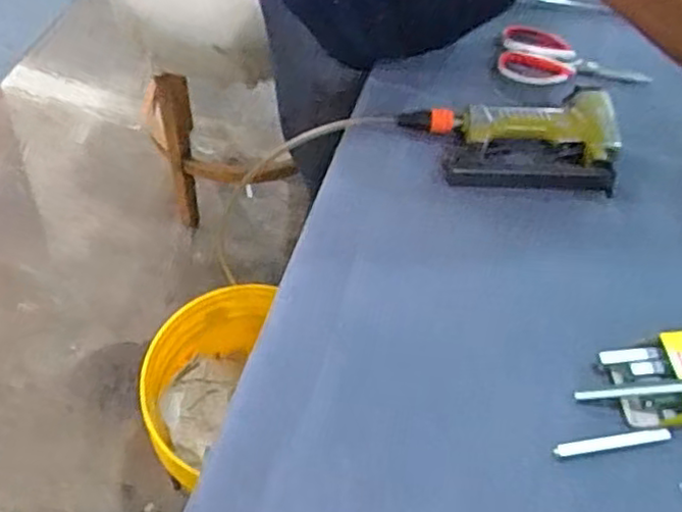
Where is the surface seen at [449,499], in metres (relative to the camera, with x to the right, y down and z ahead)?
(0.088, 0.197, 0.566)

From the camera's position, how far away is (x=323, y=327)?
65.5 centimetres

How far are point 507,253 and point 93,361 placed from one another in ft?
3.22

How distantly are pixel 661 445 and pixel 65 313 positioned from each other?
1.23m

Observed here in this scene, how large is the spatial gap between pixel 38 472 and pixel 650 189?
1.14 m

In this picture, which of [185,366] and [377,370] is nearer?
[377,370]

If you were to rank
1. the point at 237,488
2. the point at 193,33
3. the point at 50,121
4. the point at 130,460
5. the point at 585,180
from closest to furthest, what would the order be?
the point at 237,488, the point at 585,180, the point at 193,33, the point at 130,460, the point at 50,121

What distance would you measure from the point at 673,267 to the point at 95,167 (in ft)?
4.59

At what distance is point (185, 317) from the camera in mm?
1111

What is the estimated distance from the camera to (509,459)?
0.59 metres

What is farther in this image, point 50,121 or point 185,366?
point 50,121

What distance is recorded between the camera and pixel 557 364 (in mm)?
645

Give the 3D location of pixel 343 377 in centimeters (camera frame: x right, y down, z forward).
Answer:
(0.2, 10.9, 62.7)

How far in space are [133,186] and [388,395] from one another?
3.979 feet

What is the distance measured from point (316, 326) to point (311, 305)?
23mm

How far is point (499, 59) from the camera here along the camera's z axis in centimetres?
86.4

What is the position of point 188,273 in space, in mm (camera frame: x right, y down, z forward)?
(-333, 39, 1524)

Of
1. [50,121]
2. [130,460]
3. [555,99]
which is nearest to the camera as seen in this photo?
[555,99]

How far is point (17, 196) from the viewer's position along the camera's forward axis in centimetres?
164.3

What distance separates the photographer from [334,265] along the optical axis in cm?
68.9

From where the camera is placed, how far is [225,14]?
3.824 ft

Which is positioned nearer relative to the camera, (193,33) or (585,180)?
(585,180)

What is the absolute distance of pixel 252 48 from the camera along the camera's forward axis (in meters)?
1.14
